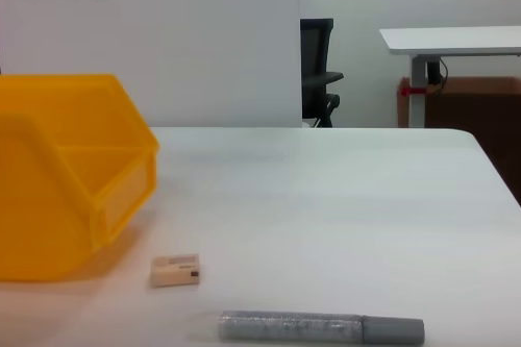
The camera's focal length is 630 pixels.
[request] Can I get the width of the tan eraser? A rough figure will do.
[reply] 2 cm
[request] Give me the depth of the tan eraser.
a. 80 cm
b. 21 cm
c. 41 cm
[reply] c
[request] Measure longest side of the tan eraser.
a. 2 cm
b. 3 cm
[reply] b
